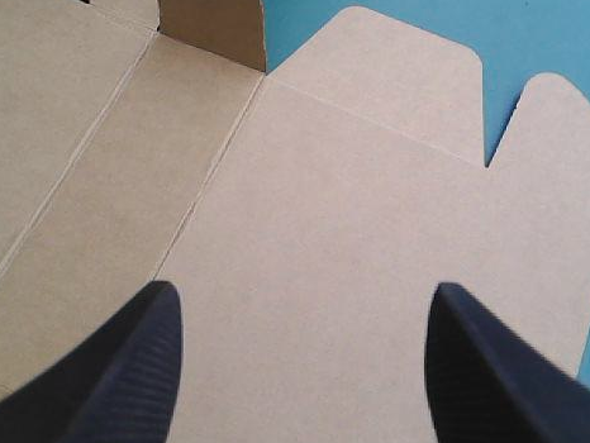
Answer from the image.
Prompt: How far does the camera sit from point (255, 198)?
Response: 0.452m.

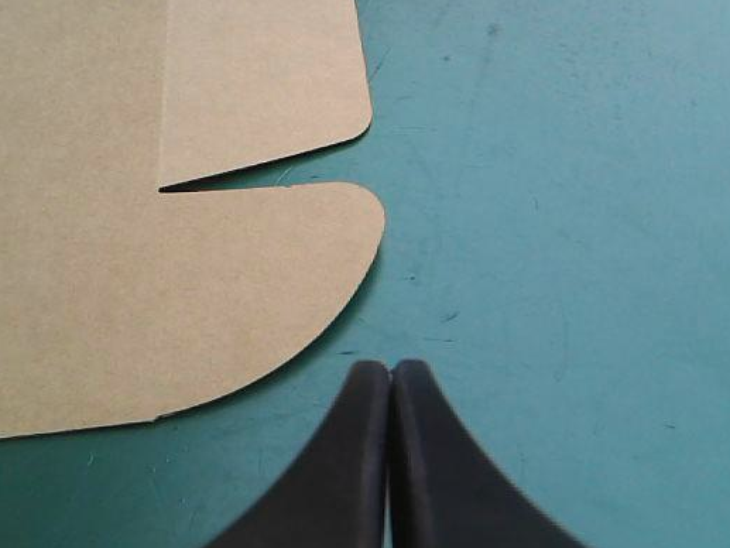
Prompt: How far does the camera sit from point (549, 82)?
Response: 0.350m.

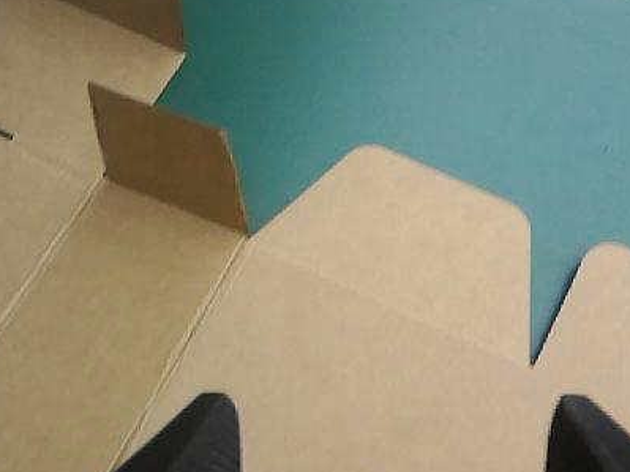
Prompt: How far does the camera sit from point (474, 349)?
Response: 0.449m.

